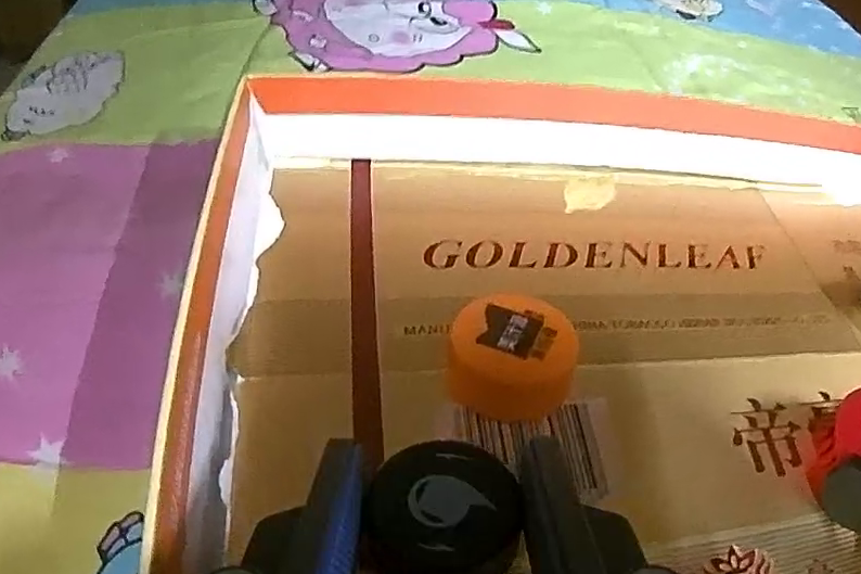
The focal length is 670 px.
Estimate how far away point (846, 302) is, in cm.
19.3
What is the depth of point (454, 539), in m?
0.114
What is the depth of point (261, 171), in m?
0.196
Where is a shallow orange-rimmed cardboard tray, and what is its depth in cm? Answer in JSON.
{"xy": [709, 244], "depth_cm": 20.5}
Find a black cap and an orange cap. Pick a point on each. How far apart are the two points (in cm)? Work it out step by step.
Black cap: at (444, 513), depth ≈ 11.7 cm
Orange cap: at (510, 347), depth ≈ 14.6 cm
Gap across the image ≈ 3.1 cm
Depth gap = 14.6 - 11.7 = 2.9 cm
Total distance = sqrt(gap across the image^2 + depth gap^2) = sqrt(3.1^2 + 2.9^2) = 4.2 cm
